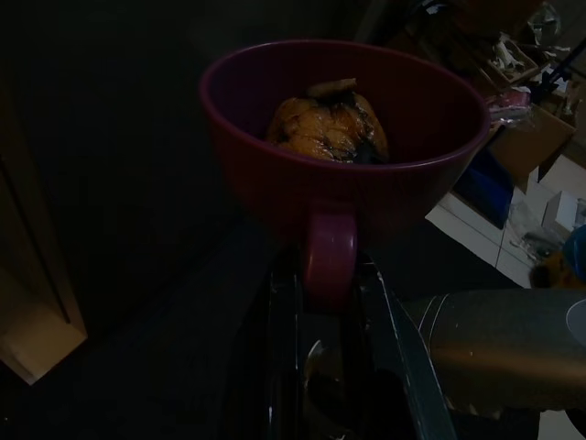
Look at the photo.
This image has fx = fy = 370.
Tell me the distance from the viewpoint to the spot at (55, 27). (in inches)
10.3
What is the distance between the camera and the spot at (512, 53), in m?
0.988
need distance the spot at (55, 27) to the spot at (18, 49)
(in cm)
2.9
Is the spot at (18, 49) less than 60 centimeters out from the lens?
Yes.
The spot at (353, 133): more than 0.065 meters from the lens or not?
Yes.
